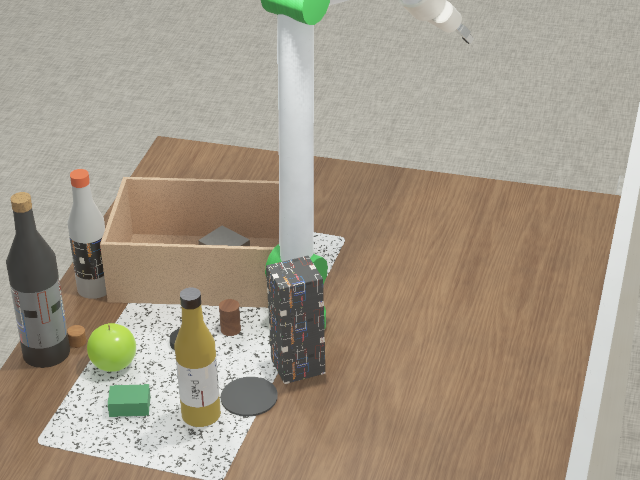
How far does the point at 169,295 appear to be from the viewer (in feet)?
8.22

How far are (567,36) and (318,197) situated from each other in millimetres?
2229

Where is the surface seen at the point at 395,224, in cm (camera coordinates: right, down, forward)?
(13.5, -2.8, 269.3)

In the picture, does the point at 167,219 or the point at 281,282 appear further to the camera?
the point at 167,219

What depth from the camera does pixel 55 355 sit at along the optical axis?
2.39m

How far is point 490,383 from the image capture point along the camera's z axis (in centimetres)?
234.0

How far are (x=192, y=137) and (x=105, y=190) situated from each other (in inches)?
13.58

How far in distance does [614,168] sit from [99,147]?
1.45m

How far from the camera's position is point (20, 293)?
7.583 feet

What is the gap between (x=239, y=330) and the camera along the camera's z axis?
96.48 inches

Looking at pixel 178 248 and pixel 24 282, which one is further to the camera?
pixel 178 248

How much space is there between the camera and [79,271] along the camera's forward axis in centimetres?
251.0

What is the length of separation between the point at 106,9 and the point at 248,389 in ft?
9.53

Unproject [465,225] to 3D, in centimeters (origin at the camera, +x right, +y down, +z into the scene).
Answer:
(25.9, -2.6, 268.5)

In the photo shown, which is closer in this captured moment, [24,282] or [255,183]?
[24,282]

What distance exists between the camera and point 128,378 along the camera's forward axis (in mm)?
2367

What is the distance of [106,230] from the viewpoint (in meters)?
2.49
